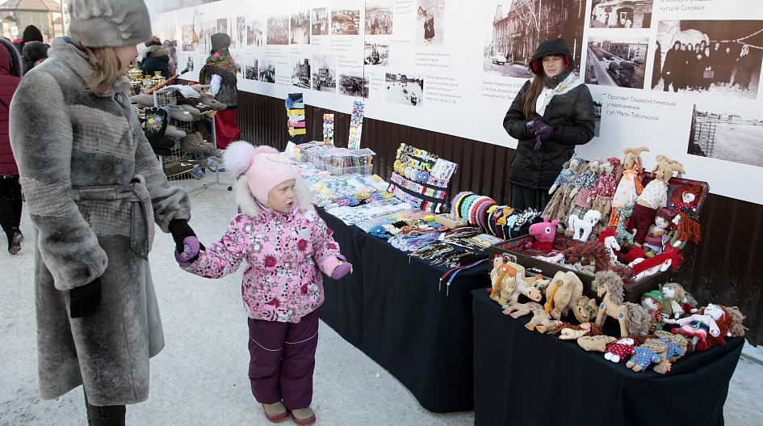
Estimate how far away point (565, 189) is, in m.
2.773
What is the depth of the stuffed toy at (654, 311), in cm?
202.3
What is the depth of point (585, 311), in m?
2.006
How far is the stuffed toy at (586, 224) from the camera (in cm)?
259.4
